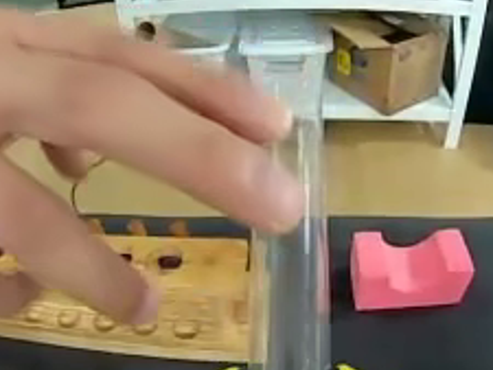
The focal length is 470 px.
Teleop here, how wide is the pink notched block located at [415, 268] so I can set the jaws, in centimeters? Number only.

4.6

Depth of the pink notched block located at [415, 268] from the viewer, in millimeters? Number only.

319

